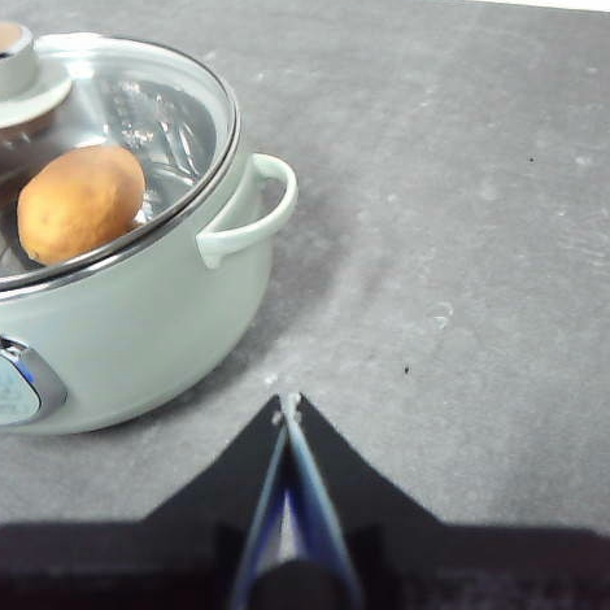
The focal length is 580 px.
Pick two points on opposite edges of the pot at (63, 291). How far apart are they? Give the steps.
Physical span ≈ 25.8 cm
Edge pixels: (44, 432), (99, 35)
Span in pixels = √((99 - 44)² + (432 - 35)²) = 401 px
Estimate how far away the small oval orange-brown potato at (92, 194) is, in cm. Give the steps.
Physical span ≈ 8.4 cm
Edge pixels: (18, 228), (142, 173)
Span in pixels = √((142 - 18)² + (228 - 173)²) = 136 px
Distance from the camera = focal length × physical span / span in pixels = 580 × 8.4 / 136 = 35.8 cm
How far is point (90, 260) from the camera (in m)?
0.266
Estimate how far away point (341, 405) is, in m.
0.356
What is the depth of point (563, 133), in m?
0.504
